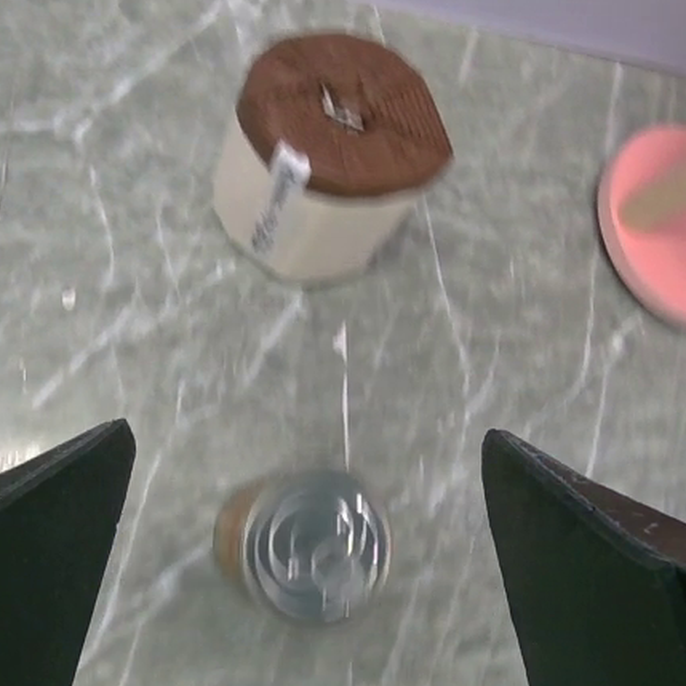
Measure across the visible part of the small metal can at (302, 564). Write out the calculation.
True span ≈ 6.6 cm
Edge pixels: (302, 472), (302, 621)
Span in the image = 621 - 472 = 149 px
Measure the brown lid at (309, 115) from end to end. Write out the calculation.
True span ≈ 11.6 cm
Edge pixels: (237, 115), (438, 115)
Span in the image = 438 - 237 = 201 px
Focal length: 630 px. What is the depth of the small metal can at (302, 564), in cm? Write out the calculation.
Distance from the camera = focal length * true span / span in the image = 630 * 6.6 / 149 = 27.9 cm
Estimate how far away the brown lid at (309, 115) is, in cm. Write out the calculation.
Distance from the camera = focal length * true span / span in the image = 630 * 11.6 / 201 = 36.4 cm
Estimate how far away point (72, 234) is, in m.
0.39
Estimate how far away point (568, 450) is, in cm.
46.5
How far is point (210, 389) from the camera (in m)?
0.40
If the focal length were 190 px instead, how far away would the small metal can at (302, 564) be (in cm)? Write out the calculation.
Distance from the camera = focal length * true span / span in the image = 190 * 6.6 / 149 = 8.4 cm
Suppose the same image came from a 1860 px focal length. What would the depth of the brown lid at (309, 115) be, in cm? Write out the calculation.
Distance from the camera = focal length * true span / span in the image = 1860 * 11.6 / 201 = 107.3 cm
